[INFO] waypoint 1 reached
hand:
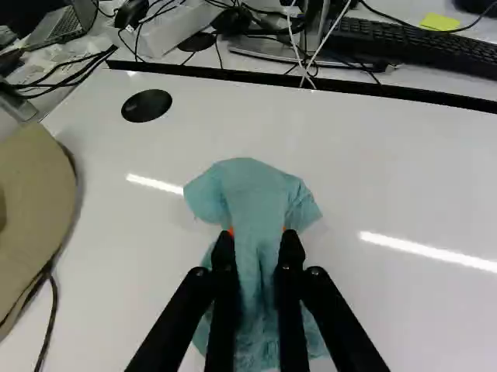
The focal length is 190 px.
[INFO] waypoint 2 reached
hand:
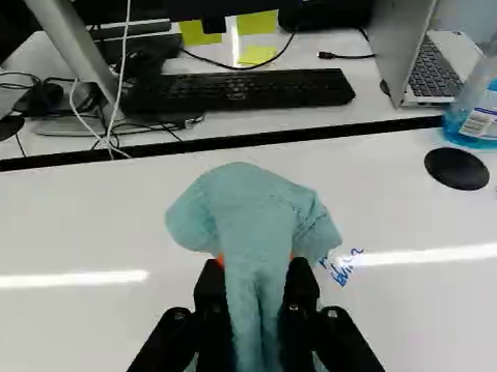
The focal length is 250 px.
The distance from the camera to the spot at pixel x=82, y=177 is 16.4 in.
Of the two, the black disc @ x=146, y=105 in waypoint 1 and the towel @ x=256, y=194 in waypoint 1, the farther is the black disc.
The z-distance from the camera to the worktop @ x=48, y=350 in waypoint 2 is 10.0 in.
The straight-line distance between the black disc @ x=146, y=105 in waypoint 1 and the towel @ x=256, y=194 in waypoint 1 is 11.4 in.
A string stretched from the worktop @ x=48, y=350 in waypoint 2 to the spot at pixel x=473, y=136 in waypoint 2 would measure 25.0 in.
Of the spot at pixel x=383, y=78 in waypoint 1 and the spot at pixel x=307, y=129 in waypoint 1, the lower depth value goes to the spot at pixel x=307, y=129 in waypoint 1.
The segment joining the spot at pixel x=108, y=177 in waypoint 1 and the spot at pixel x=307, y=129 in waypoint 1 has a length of 11.3 in.
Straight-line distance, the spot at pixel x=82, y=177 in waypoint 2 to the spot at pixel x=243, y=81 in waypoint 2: 13.4 in.
